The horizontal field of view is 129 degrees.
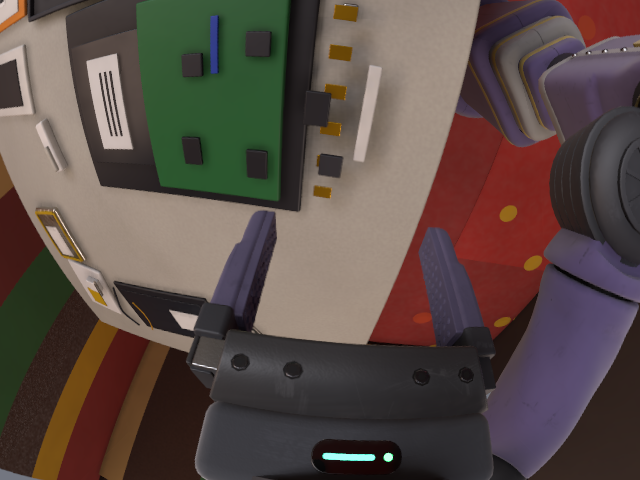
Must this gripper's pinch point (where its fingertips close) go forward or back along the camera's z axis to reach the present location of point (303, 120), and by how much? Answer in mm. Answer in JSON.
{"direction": "forward", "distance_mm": 128}

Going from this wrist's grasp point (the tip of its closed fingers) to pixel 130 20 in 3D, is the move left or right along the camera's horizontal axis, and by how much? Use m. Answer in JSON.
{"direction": "left", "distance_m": 0.224}

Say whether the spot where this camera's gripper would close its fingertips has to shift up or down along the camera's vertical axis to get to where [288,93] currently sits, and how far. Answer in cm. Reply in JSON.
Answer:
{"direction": "up", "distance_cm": 14.1}

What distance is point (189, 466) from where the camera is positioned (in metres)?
1.19

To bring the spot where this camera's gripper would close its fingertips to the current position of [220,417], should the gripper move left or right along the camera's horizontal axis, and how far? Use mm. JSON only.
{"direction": "left", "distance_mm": 36}

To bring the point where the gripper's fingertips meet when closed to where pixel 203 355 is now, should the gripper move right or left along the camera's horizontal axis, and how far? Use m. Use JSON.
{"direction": "left", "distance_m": 0.047}

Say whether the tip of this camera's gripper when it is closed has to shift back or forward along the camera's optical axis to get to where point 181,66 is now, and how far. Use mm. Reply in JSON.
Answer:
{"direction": "forward", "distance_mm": 99}

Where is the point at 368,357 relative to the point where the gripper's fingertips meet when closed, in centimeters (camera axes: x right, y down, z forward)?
(-0.2, 3.3, -6.4)

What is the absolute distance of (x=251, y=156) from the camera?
0.949ft

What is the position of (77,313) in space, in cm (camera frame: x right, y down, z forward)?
(-125.2, 38.0, 105.2)

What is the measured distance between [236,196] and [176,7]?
239 millimetres

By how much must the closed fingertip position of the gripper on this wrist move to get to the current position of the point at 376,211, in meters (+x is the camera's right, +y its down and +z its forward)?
(0.056, -0.032, 0.217)

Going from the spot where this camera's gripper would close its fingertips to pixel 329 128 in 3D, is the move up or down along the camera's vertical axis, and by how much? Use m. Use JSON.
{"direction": "up", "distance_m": 0.105}

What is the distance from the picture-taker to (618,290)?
87mm

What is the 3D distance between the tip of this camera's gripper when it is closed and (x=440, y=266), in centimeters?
4.4

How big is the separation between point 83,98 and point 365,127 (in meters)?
0.37

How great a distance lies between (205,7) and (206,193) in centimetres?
23.0

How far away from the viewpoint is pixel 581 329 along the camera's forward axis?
106mm

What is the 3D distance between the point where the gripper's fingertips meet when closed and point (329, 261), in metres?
0.29

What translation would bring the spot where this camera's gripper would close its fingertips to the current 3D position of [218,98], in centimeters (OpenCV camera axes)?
(-11.8, -14.1, 12.3)
